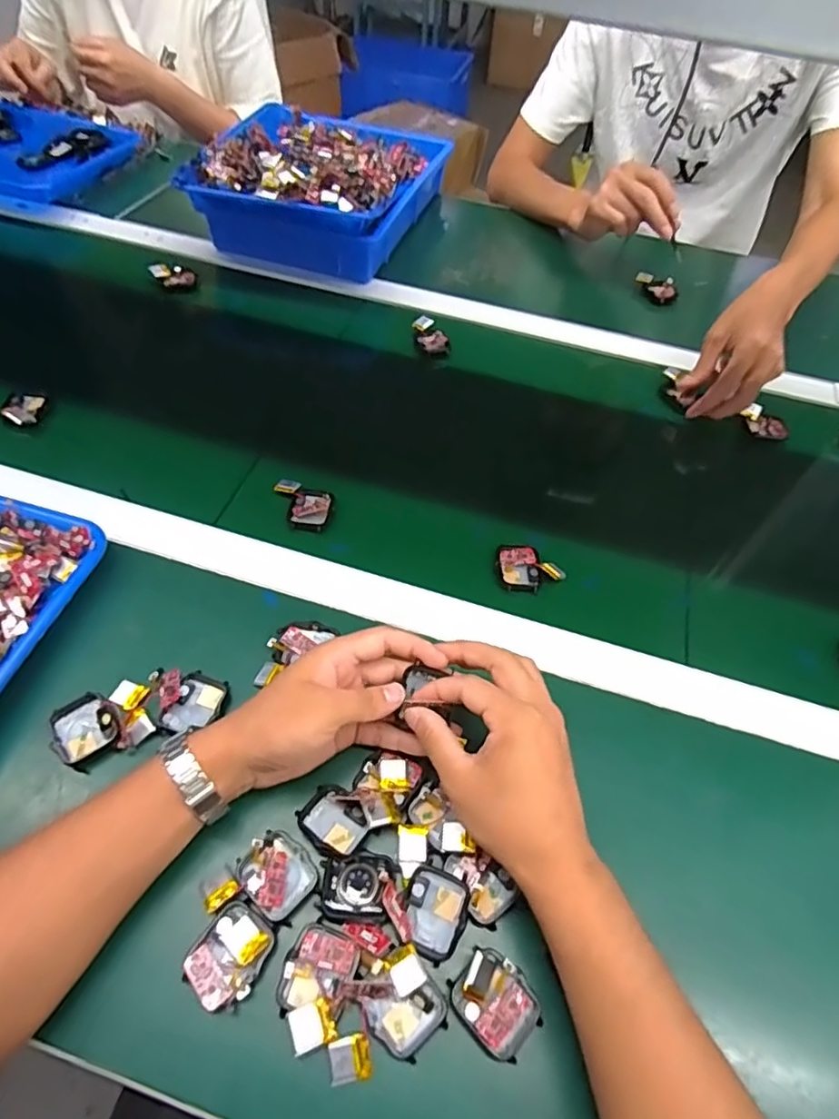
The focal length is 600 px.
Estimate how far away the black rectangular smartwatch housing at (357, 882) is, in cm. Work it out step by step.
Edges: (323, 874), (395, 873)
Physical size ≈ 4.3 cm
Size in the image = √((395 - 323)² + (874 - 873)²) = 72 px
Depth = focal length × physical size / size in the image = 600 × 4.3 / 72 = 35.8 cm
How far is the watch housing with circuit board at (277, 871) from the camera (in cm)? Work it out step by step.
Edges: (252, 840), (307, 897)
Physical size ≈ 4.8 cm
Size in the image = √((307 - 252)² + (897 - 840)²) = 79 px
Depth = focal length × physical size / size in the image = 600 × 4.8 / 79 = 36.5 cm
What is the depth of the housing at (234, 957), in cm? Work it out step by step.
Edges: (263, 918), (197, 1000)
Physical size ≈ 5.9 cm
Size in the image = √((263 - 197)² + (1000 - 918)²) = 105 px
Depth = focal length × physical size / size in the image = 600 × 5.9 / 105 = 33.7 cm
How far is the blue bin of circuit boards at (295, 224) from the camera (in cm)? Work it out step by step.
Edges: (183, 166), (418, 218)
Physical size ≈ 32.9 cm
Size in the image = √((418 - 183)² + (218 - 166)²) = 241 px
Depth = focal length × physical size / size in the image = 600 × 32.9 / 241 = 81.9 cm
